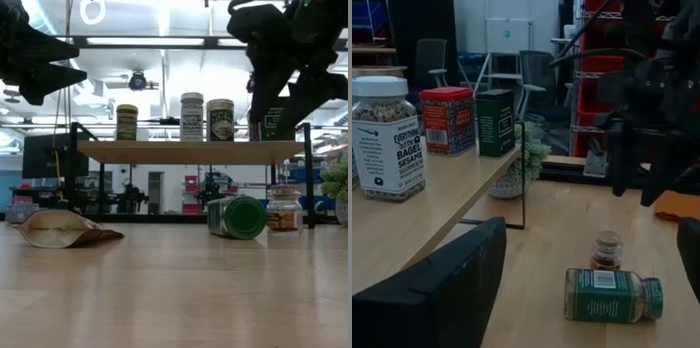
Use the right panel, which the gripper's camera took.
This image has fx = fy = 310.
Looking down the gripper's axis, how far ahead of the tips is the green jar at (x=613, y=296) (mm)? Approx. 173 millimeters.
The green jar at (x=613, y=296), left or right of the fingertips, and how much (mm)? 41 millimeters right, approximately.
